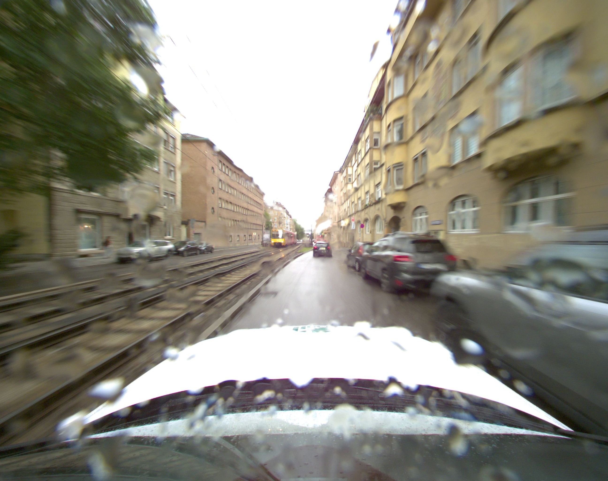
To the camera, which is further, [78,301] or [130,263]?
[130,263]

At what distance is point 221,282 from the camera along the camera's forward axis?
885 cm

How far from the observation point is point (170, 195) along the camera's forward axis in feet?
87.6

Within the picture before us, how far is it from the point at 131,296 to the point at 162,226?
21.7 m

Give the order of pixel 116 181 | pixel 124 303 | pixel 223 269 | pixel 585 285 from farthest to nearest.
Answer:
pixel 223 269 → pixel 116 181 → pixel 124 303 → pixel 585 285

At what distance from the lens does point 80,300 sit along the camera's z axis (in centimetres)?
633

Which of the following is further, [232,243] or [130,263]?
[232,243]

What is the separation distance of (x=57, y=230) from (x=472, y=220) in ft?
78.2

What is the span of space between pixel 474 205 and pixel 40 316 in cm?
1420

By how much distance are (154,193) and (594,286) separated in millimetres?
28464

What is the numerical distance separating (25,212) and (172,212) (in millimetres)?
12582

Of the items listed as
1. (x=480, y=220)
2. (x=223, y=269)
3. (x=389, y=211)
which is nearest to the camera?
(x=480, y=220)

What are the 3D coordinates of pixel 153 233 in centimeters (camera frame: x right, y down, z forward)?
(-1604, -58, 2356)

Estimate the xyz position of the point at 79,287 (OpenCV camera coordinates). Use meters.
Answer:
(-7.40, 1.55, 7.37)

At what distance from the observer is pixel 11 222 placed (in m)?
14.8

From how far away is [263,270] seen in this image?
1155 cm

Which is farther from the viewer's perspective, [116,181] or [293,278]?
[116,181]

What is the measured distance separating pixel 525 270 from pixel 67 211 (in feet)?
73.6

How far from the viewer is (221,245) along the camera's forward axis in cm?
4146

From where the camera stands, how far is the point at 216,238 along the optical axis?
129 ft

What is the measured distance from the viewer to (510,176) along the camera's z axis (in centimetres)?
771

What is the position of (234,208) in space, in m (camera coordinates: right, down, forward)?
(-15.71, -6.44, 48.62)

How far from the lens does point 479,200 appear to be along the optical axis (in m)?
9.10
